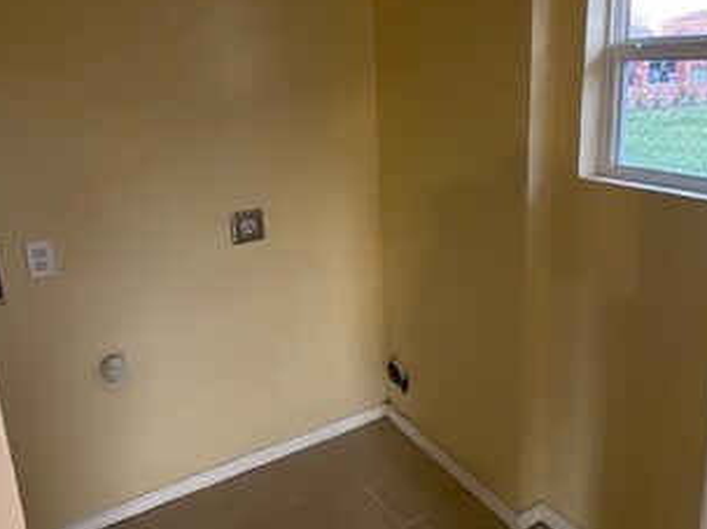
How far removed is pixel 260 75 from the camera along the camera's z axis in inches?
82.8

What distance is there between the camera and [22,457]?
210 cm

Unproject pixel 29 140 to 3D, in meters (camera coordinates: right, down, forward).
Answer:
(-0.89, -0.36, 1.84)

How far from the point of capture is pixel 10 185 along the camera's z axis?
1.85m

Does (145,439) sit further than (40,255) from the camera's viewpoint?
Yes

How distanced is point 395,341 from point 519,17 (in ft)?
4.71

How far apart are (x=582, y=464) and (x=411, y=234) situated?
96cm

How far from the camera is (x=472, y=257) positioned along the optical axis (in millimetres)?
2020

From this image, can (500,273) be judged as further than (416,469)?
No

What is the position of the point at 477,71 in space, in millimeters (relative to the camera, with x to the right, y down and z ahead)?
(375, -579, 1796)

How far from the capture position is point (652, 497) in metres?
1.73

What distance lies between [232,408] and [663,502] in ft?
4.87

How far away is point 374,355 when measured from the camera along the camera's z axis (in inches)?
107

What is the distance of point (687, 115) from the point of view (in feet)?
4.80

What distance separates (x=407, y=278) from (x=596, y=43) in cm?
116

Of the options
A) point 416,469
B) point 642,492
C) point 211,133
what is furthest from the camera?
point 416,469

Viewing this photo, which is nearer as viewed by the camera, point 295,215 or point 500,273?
point 500,273

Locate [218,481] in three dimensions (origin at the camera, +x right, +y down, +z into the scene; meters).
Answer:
(-0.48, 0.79, 2.48)

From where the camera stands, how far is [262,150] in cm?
219

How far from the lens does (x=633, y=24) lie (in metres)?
1.52

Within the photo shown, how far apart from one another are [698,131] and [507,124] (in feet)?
1.66

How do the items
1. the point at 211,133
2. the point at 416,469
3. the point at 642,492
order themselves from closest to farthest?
the point at 642,492, the point at 211,133, the point at 416,469

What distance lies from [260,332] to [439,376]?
0.68m
